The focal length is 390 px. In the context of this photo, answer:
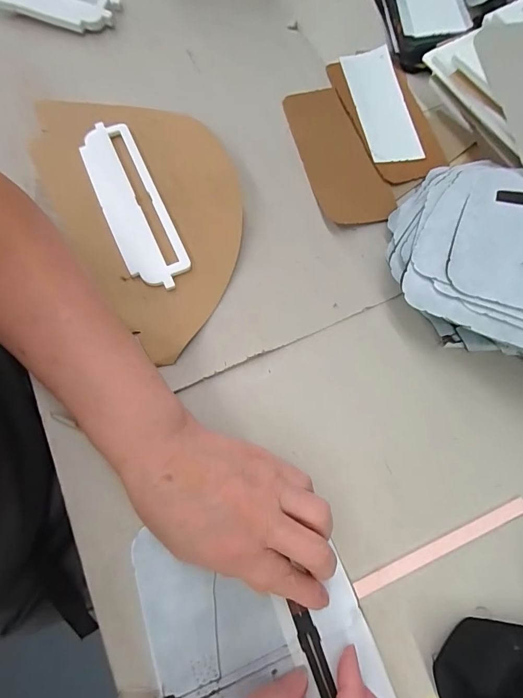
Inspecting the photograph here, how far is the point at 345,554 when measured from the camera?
0.27 metres

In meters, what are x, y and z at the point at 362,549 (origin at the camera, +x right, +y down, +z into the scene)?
(0.070, 0.140, 0.269)

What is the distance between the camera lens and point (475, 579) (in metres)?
0.26

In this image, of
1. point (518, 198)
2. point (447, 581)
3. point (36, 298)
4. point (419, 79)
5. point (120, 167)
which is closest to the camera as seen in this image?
point (36, 298)

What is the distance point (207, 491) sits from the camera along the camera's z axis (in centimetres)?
22.4

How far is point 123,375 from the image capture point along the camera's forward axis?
23.7 cm

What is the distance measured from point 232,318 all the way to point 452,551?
234 millimetres

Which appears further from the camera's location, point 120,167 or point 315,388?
point 120,167

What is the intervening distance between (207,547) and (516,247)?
0.933ft

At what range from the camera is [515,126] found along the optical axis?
0.33 m

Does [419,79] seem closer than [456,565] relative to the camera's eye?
No

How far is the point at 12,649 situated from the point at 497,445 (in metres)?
0.70

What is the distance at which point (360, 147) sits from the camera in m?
0.37

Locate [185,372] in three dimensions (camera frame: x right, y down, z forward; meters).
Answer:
(-0.060, 0.018, 0.305)

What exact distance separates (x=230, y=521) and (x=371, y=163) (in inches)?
13.22

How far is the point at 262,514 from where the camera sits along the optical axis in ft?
0.74

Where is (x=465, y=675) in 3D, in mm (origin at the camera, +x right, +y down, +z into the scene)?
(121, 194, 230)

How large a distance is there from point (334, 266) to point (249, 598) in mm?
264

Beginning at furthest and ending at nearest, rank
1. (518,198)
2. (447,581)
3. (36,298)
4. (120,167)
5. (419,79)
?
1. (419,79)
2. (120,167)
3. (518,198)
4. (447,581)
5. (36,298)

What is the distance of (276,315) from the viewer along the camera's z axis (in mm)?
325

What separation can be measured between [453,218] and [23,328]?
0.31 m

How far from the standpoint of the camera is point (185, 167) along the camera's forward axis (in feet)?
1.23
